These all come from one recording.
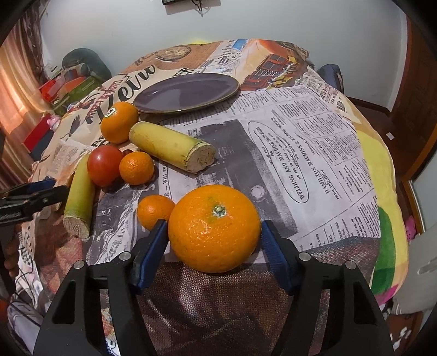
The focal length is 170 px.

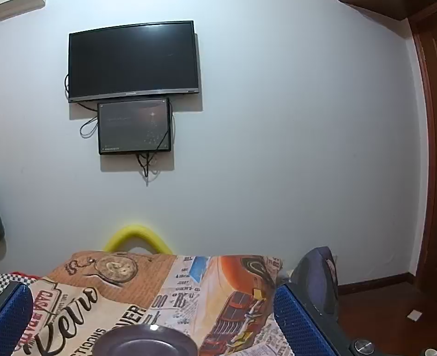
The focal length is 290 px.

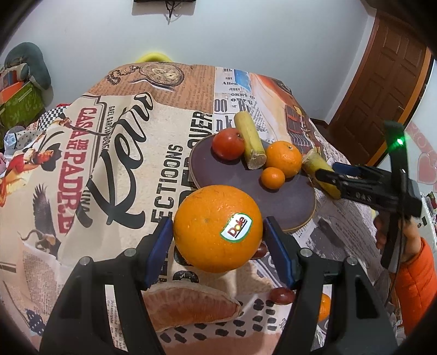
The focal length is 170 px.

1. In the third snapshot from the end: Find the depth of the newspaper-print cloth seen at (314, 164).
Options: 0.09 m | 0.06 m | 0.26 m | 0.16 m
0.16 m
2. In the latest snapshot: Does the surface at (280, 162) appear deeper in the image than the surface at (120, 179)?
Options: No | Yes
Yes
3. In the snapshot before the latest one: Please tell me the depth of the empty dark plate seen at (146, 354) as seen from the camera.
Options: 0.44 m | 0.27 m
0.44 m
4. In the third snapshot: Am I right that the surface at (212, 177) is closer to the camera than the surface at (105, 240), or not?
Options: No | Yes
No
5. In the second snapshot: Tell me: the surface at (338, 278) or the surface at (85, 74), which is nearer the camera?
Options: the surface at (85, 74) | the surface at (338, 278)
the surface at (85, 74)
